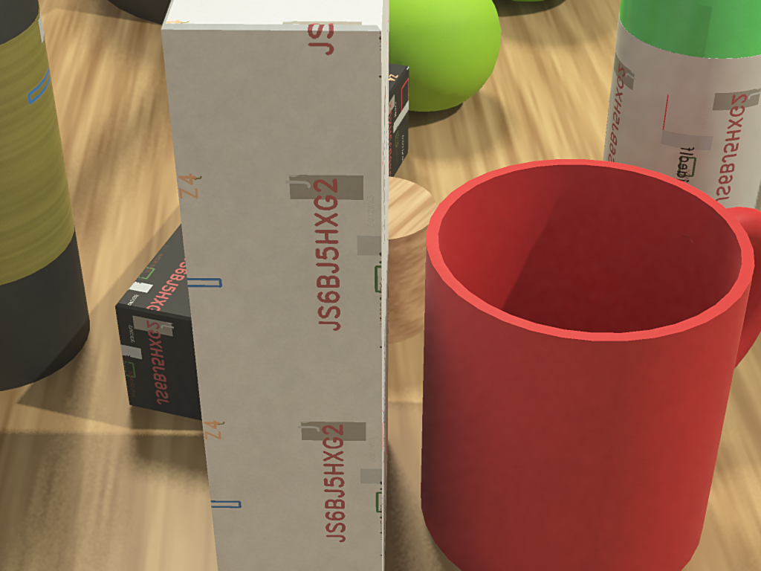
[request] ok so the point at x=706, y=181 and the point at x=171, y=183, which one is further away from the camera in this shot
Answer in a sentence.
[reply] I'd go with the point at x=171, y=183.
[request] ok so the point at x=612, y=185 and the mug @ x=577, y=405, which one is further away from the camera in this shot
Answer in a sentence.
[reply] I'd go with the point at x=612, y=185.
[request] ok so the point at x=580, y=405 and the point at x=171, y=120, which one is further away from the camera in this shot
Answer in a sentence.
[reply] I'd go with the point at x=580, y=405.
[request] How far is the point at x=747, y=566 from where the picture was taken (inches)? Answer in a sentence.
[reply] I'd estimate 14 inches.
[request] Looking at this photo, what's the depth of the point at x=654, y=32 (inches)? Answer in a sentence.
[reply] The point at x=654, y=32 sits about 16 inches away.
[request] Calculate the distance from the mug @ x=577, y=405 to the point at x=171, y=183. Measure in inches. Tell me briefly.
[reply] Looks like 10 inches.
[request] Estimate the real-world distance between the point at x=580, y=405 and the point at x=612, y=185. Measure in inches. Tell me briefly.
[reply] 3 inches
